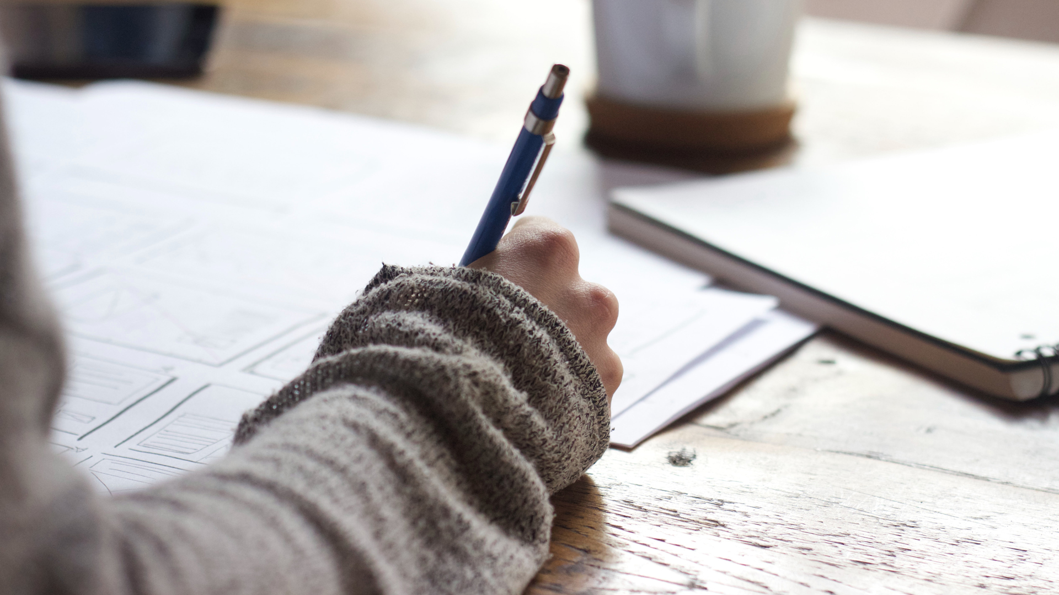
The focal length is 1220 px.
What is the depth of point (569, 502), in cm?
44.9
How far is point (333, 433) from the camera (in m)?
0.38
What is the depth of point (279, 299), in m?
0.60
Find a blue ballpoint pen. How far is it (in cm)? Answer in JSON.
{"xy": [519, 167], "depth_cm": 46.6}
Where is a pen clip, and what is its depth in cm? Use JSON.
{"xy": [533, 178], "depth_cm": 47.4}
